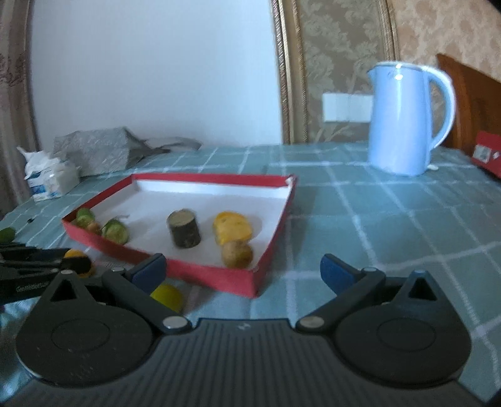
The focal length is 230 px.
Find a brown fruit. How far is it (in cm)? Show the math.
Pixel: (237, 255)
Opposite edges: (221, 254), (253, 254)
Size in the image = 253 - 221 = 32 px
Physical size ~ 3.0 cm
Depth = focal length * physical size / size in the image = 230 * 3.0 / 32 = 21.6 cm
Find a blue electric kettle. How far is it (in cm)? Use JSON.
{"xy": [402, 140], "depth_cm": 38.1}
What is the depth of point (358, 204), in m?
0.32
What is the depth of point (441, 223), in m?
0.24
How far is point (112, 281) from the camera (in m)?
0.07
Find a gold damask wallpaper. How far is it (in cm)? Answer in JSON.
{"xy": [341, 33], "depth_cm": 53.8}
